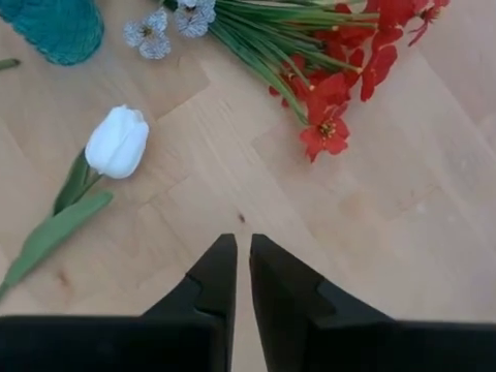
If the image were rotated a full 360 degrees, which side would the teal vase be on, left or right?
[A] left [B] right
A

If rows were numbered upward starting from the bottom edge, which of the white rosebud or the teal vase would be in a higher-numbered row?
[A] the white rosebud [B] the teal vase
B

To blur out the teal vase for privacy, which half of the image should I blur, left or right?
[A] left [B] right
A

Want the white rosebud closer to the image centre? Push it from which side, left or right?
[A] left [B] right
A

